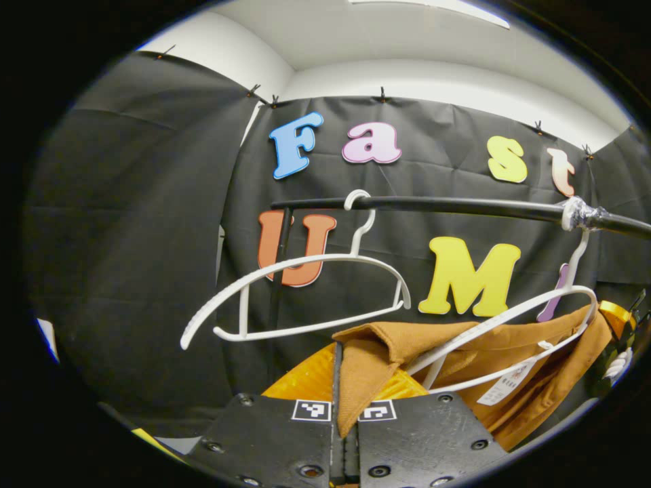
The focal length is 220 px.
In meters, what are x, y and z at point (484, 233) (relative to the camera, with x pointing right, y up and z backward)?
(0.477, 0.040, -0.537)

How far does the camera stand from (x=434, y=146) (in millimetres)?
638

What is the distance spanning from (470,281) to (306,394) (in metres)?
0.643

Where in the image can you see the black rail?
(456, 205)

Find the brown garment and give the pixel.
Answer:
(510, 359)

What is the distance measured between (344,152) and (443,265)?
557 millimetres

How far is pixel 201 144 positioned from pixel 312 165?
46.8 cm

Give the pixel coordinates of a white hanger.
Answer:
(524, 325)

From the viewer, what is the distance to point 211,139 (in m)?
0.697

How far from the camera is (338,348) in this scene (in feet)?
0.380

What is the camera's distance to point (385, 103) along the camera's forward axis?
0.721 meters

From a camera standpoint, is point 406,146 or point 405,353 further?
point 406,146

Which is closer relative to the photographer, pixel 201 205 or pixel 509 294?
pixel 509 294

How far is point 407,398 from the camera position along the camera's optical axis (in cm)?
6.1

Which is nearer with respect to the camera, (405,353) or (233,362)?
(405,353)

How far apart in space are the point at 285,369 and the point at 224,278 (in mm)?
482

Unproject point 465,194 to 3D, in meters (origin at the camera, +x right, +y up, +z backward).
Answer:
(0.441, 0.184, -0.582)

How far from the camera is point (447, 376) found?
0.124m

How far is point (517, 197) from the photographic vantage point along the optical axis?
0.502 meters

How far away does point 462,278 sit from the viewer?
550 mm
